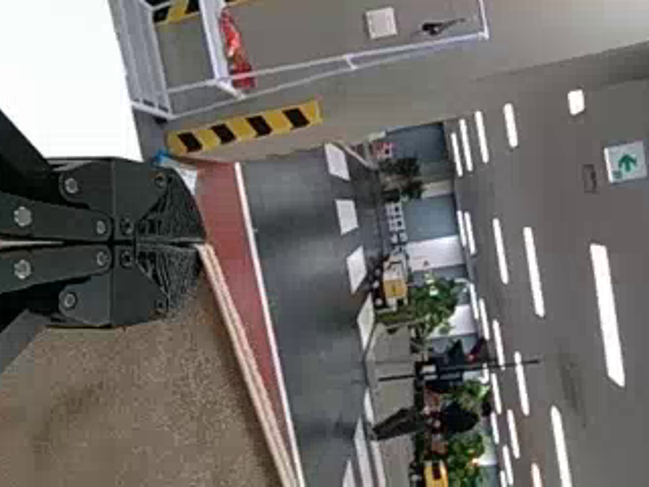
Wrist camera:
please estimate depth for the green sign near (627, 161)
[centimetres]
274.0 cm.
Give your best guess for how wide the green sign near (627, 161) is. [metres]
0.224 m.
